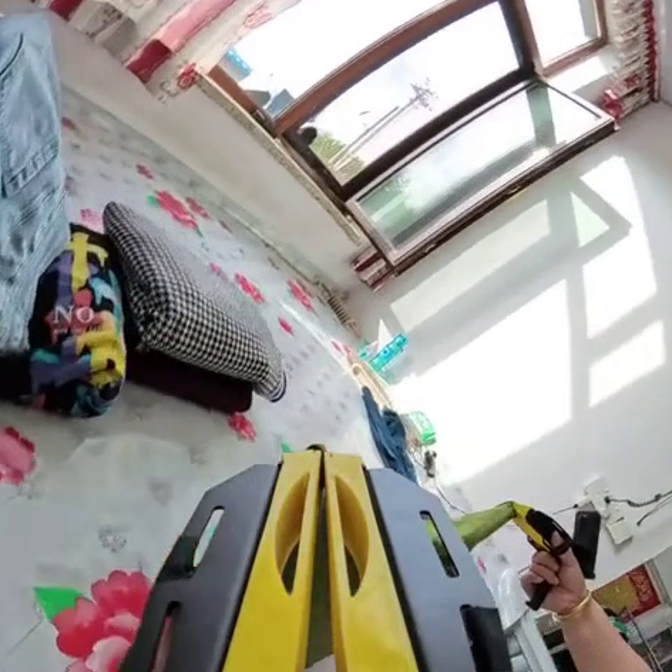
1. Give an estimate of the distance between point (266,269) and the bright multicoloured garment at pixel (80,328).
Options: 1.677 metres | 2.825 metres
1.677 metres
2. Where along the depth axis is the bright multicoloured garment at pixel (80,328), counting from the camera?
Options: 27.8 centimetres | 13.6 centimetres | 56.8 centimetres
56.8 centimetres
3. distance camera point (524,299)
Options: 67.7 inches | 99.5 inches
99.5 inches
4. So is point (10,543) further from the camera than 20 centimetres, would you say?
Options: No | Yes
Yes
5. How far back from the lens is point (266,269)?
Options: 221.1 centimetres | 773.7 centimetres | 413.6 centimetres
221.1 centimetres
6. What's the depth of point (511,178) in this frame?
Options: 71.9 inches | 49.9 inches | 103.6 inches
103.6 inches
